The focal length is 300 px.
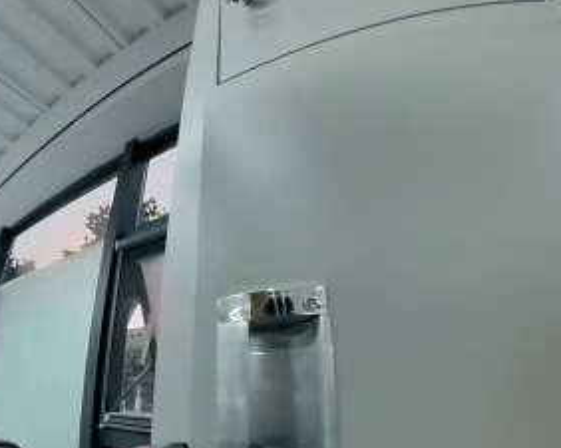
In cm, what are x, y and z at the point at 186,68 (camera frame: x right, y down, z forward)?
(-41.2, -74.7, 135.7)

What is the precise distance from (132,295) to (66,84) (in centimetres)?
139.0

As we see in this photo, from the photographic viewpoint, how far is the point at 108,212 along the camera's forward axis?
1.531 meters

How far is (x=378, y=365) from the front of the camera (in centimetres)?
10.7

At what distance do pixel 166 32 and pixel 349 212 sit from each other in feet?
5.558

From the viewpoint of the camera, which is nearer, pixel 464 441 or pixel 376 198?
pixel 464 441

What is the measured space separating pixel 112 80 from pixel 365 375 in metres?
1.819

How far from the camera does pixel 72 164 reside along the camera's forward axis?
5.465 ft

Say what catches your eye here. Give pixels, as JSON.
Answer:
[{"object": "clear label holder", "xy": [271, 375]}]

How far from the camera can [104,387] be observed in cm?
90.5

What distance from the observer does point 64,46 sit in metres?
1.356

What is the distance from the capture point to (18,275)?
1.679 meters

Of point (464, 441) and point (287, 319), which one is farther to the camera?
point (287, 319)

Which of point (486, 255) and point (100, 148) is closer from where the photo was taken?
point (486, 255)

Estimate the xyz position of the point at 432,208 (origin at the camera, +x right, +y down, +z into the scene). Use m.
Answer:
(0.060, -0.008, 0.119)

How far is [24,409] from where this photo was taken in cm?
106.2

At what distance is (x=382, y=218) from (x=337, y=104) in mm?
78

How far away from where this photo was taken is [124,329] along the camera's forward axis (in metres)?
1.085
